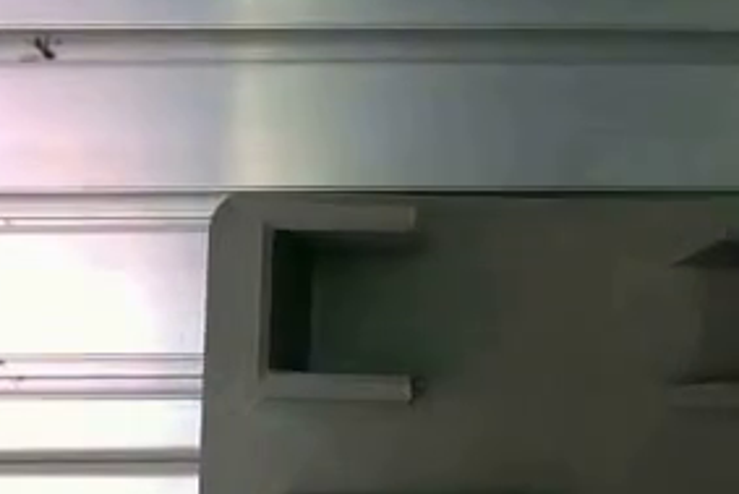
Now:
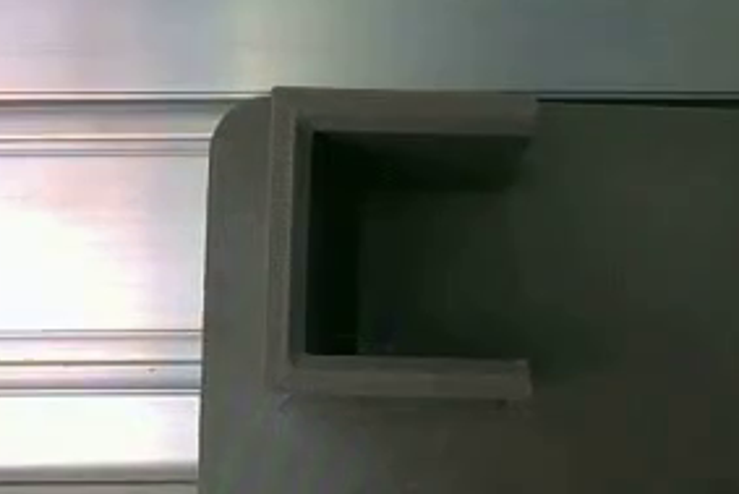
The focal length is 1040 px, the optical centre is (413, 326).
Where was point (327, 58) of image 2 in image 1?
[295, 163]
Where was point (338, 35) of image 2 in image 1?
[302, 146]
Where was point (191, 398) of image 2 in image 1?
[192, 401]
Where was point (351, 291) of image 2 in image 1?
[306, 327]
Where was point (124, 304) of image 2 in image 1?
[145, 335]
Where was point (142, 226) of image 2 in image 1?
[161, 281]
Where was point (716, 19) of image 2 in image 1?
[566, 135]
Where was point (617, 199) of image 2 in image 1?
[492, 263]
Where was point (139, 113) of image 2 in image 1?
[160, 201]
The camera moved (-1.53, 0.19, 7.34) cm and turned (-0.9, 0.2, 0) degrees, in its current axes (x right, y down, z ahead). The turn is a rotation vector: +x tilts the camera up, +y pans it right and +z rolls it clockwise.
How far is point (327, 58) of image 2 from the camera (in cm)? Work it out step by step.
Match in image 1: (295, 163)
Lens distortion: small
Without the rotation = (295, 163) rotated by (0.9, -0.2, 0) degrees = (291, 146)
Parallax in y = 146 - 58 = 88 px
Pixels from centre = 146 - 326 = -180 px
Depth = (focal length · move down - pixels from centre · move ahead) / parallax = (1040 · 0.19 - (-180) · 7.34) / 88 = (197.6 - (-1321.2)) / 88 = 1518.8 / 88 = 17.3 cm
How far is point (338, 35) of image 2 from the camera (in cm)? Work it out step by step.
Match in image 1: (302, 146)
Lens distortion: small
Without the rotation = (302, 146) rotated by (0.9, -0.2, 0) degrees = (298, 129)
Parallax in y = 129 - 35 = 94 px
Pixels from centre = 129 - 326 = -197 px
Depth = (focal length · move down - pixels from centre · move ahead) / parallax = (1040 · 0.19 - (-197) · 7.34) / 94 = (197.6 - (-1445.98)) / 94 = 1643.58 / 94 = 17.5 cm
